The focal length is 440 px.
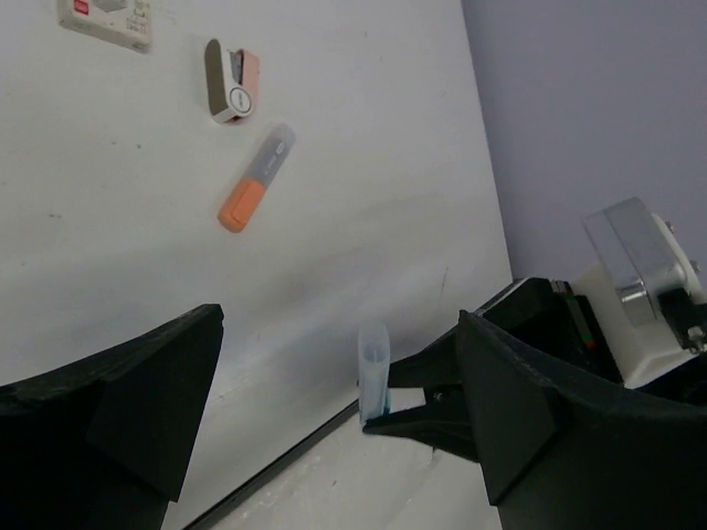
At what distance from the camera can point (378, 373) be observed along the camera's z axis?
216mm

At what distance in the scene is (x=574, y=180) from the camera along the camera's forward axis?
2.358 feet

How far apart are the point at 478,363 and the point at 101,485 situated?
93 mm

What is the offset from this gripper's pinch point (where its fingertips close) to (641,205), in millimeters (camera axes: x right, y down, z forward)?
(119, -41, 19)

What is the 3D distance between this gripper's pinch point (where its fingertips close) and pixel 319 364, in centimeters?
29.2

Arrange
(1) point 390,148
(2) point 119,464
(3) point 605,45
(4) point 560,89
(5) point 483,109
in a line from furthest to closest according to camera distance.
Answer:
(5) point 483,109 → (4) point 560,89 → (3) point 605,45 → (1) point 390,148 → (2) point 119,464

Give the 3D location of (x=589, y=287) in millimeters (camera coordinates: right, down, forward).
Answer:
(118, 9, 216)

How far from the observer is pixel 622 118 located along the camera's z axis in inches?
25.62

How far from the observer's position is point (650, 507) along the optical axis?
0.056 meters

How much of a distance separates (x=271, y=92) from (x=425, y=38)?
0.333 meters

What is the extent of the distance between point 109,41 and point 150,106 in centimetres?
4.8

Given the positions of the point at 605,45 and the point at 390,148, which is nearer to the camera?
the point at 390,148

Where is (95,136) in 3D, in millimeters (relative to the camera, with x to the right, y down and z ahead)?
(-176, -91, 293)

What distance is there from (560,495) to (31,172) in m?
0.318

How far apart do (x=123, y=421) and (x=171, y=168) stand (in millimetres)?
281

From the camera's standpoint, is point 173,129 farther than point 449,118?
No

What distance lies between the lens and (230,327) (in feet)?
1.178

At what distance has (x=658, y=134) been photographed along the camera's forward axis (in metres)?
0.628

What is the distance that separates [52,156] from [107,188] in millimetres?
36

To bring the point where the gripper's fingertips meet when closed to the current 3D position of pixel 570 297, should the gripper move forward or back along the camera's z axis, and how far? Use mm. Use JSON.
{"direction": "forward", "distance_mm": 66}

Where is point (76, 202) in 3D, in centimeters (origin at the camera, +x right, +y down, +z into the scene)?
(-18.1, -4.4, 28.2)

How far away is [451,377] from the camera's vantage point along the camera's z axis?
0.252 metres

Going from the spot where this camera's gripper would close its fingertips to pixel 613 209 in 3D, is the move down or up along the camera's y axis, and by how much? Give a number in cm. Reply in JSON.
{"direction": "up", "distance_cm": 4.1}

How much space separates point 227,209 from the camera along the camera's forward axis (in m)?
0.354

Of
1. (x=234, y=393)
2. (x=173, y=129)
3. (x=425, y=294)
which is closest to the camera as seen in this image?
(x=173, y=129)

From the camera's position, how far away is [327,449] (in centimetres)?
42.3

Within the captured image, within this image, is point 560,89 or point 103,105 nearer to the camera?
point 103,105
